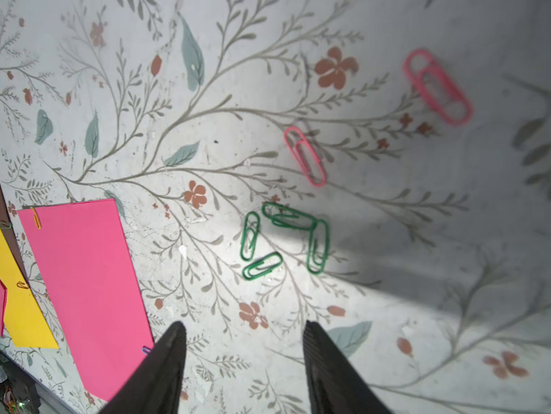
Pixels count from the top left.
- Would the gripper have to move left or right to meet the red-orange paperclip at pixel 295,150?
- right
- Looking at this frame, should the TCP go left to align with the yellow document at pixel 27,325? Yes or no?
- yes
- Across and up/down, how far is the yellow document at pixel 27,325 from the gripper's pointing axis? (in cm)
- left by 29.8 cm and down by 18.8 cm
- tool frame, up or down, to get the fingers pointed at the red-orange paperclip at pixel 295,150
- up
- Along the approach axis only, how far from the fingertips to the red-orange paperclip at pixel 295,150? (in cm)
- approx. 4.1 cm
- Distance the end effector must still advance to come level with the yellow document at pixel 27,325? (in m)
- approx. 0.145 m
